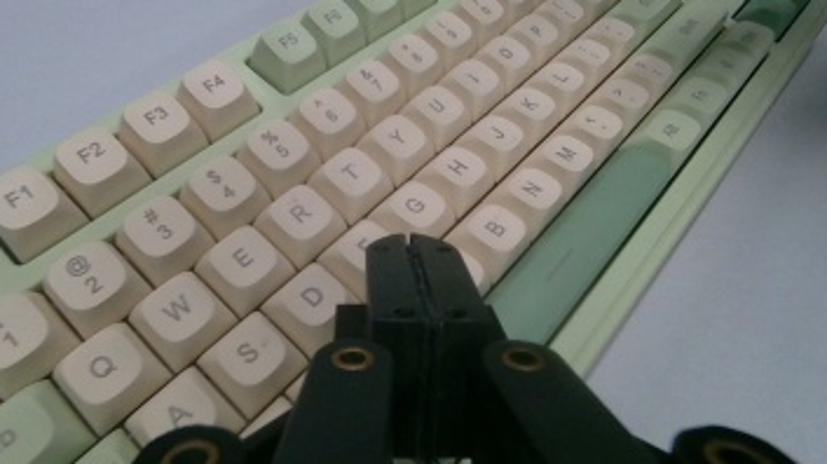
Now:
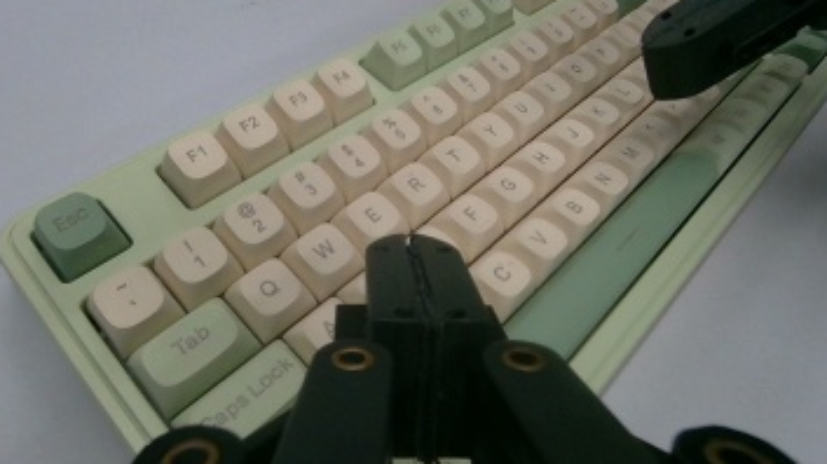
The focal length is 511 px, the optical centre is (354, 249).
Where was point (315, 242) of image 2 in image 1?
[166, 300]
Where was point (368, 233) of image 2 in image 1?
[235, 282]
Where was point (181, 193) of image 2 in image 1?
[7, 244]
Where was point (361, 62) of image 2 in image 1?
[248, 61]
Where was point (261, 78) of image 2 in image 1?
[151, 83]
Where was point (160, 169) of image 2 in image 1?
out of view
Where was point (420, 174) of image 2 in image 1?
[306, 200]
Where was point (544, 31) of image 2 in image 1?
[468, 10]
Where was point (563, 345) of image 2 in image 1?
hidden
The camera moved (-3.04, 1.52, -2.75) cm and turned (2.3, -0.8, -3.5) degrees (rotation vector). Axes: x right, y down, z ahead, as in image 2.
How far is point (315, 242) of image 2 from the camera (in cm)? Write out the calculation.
Same point in image 1: (166, 300)
Lens distortion: small
With the camera's turn undone = (166, 300) rotated by (-2.3, 0.8, 3.5) degrees = (170, 309)
Shift in x = 170 - 315 = -145 px
Pixels from centre = 170 - 354 = -184 px
Depth = (focal length * move right - pixels from centre * move ahead) / shift = (511 * (-3.04) - (-184) * (-2.75)) / (-145) = (-1553.44 - 506) / (-145) = -2059.44 / (-145) = 14.2 cm
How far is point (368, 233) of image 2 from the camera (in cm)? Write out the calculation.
Same point in image 1: (235, 282)
Lens distortion: small
With the camera's turn undone = (235, 282) rotated by (-2.3, 0.8, 3.5) degrees = (240, 295)
Shift in x = 240 - 368 = -128 px
Pixels from centre = 240 - 354 = -114 px
Depth = (focal length * move right - pixels from centre * move ahead) / shift = (511 * (-3.04) - (-114) * (-2.75)) / (-128) = (-1553.44 - 313.5) / (-128) = -1866.94 / (-128) = 14.6 cm
